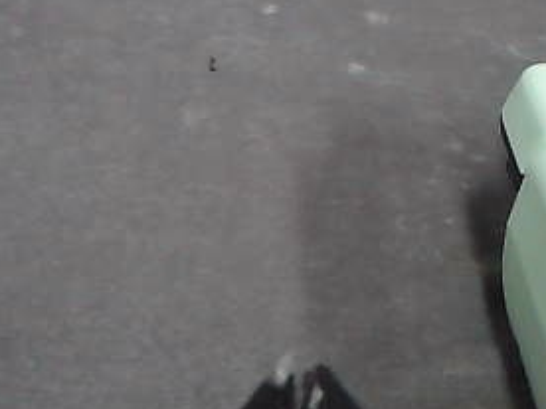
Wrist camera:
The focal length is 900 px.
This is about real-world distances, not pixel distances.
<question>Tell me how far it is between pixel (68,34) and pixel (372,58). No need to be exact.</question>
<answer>0.16 m</answer>
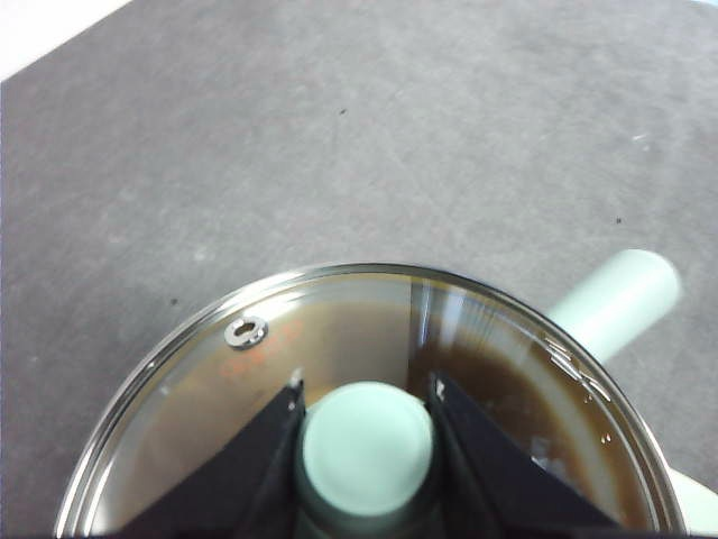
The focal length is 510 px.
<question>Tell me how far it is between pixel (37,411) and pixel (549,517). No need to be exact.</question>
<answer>0.31 m</answer>
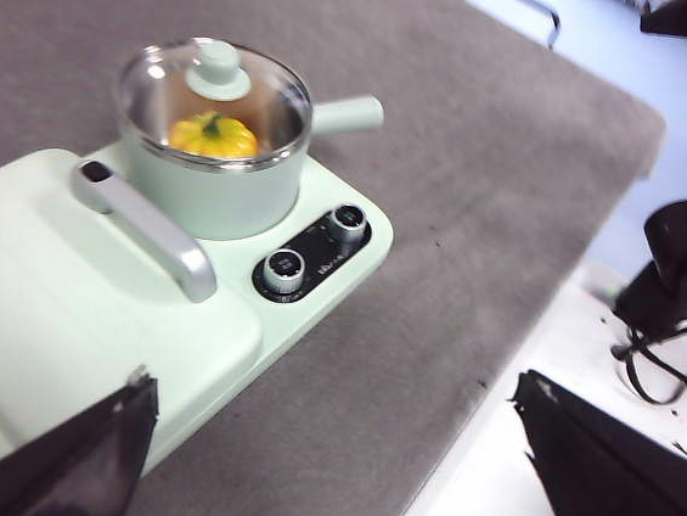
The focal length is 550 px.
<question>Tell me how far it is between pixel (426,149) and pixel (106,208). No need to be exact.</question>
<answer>0.41 m</answer>
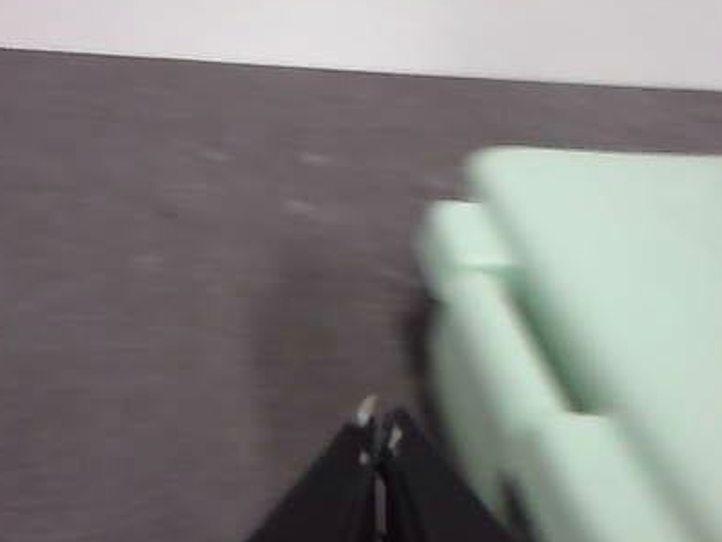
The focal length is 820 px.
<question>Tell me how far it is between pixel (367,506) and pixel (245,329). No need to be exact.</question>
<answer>0.27 m</answer>
